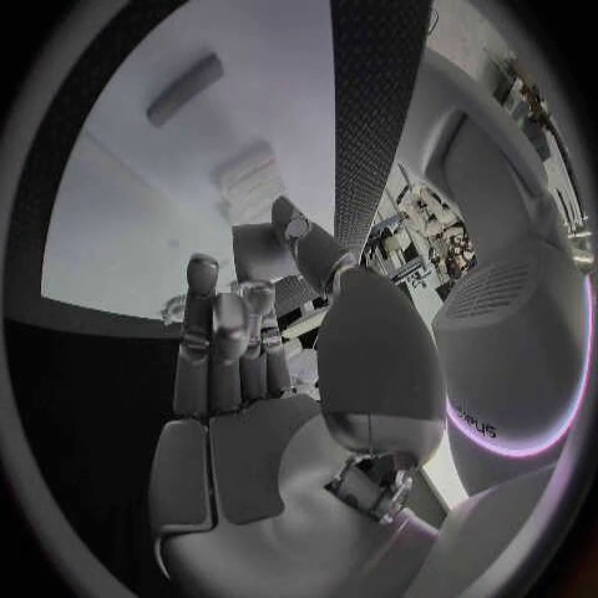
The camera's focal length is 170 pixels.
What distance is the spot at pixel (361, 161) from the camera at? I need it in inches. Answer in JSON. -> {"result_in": 7.1}
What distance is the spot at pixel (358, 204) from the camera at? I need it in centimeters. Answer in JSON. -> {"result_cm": 26.7}
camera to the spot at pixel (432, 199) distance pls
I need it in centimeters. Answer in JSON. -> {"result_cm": 151.2}
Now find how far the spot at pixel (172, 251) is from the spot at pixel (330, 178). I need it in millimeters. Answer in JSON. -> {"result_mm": 208}
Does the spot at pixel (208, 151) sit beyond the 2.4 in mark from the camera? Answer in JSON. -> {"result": true}
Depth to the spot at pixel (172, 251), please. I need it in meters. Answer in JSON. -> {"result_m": 0.170}
